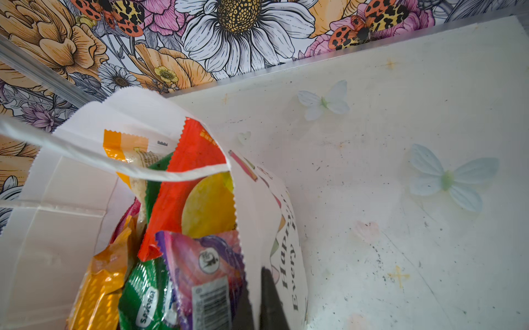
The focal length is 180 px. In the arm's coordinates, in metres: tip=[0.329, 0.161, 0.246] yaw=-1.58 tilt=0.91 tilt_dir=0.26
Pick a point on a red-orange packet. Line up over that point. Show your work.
Red-orange packet: pixel (197, 153)
Where the gripper would land: (305, 264)
Gap right in the picture ≈ -0.040 m
Gap up in the picture ≈ 0.072 m
Picture right, in the arm's axes = (cos(yaw), sin(yaw)) = (cos(-1.58), sin(-1.58)) = (-0.009, -1.000)
Picture up, in the arm's axes = (-sin(yaw), cos(yaw)) = (1.000, -0.009)
Move = gap right × picture right + gap up × picture up = -0.040 × (-0.009, -1.000) + 0.072 × (1.000, -0.009) = (0.072, 0.039) m
Goal = tip + move = (0.329, 0.161) + (0.072, 0.039) = (0.401, 0.200) m
Length of the move = √(0.072² + 0.039²) = 0.082 m
Lined up to begin with (within 0.02 m)? 0.082 ≥ 0.02, so no
